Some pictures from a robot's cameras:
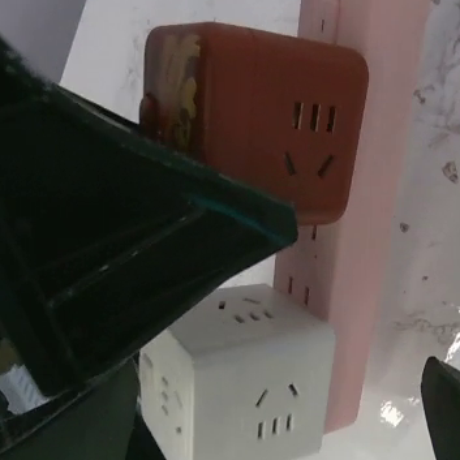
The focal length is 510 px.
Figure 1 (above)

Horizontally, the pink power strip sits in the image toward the right.
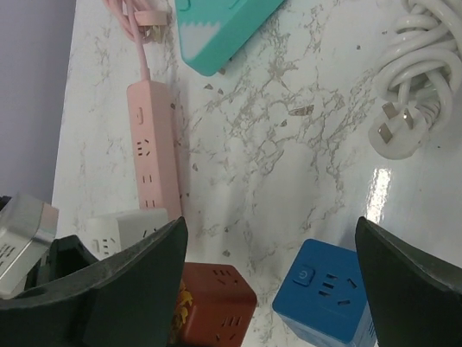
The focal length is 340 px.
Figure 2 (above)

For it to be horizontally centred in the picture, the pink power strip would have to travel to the right.
